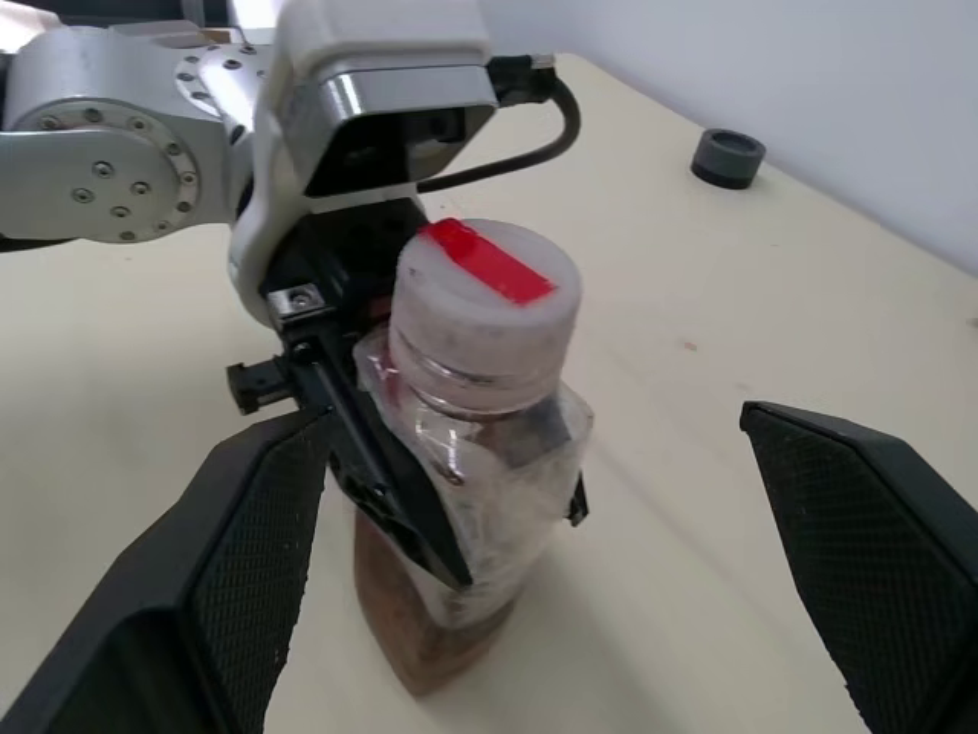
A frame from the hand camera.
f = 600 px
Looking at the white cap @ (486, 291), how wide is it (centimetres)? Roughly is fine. 4 cm
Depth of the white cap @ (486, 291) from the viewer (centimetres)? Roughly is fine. 11 cm
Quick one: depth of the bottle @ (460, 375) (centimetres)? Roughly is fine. 12 cm
